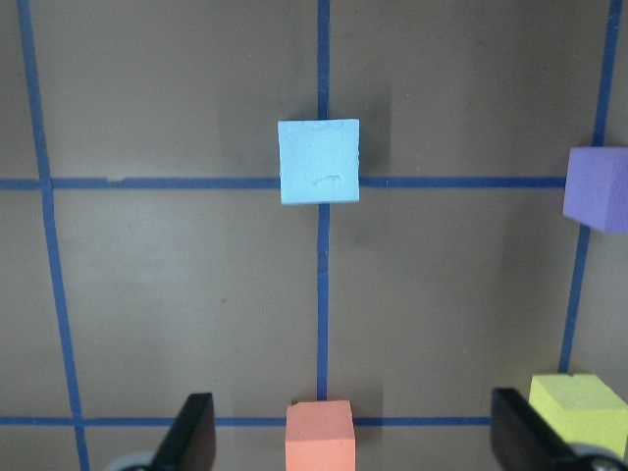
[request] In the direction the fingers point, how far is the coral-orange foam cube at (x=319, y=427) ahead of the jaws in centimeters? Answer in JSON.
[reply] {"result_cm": 23.1}
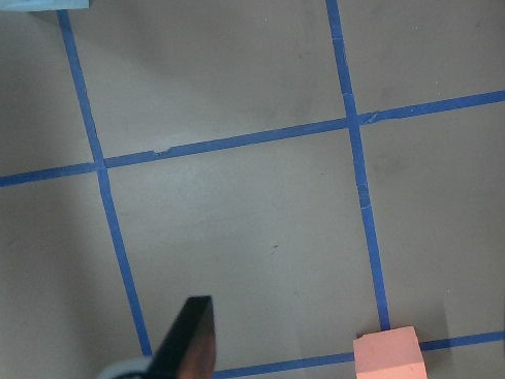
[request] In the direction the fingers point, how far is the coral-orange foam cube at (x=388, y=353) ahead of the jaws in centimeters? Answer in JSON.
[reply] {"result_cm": 26.1}
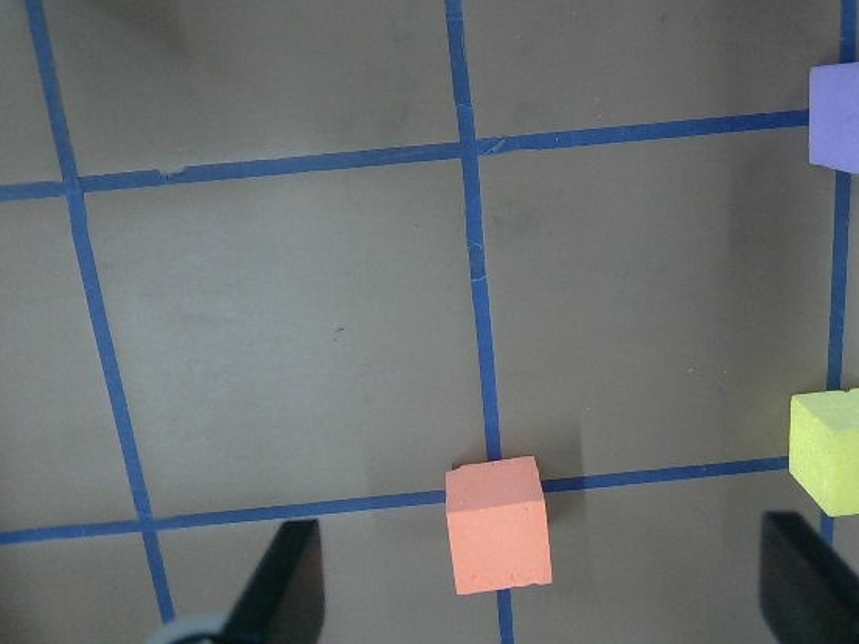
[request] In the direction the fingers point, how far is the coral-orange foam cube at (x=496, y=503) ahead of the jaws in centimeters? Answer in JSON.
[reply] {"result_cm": 26.9}
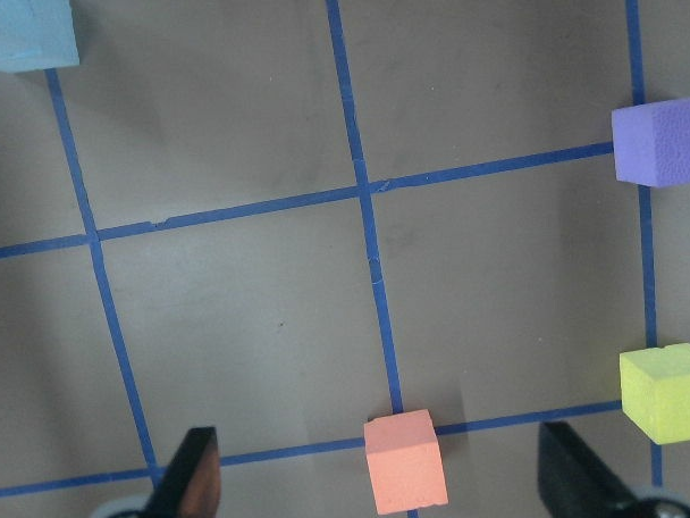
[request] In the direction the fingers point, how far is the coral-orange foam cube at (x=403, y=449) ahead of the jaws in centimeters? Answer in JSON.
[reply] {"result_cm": 26.0}
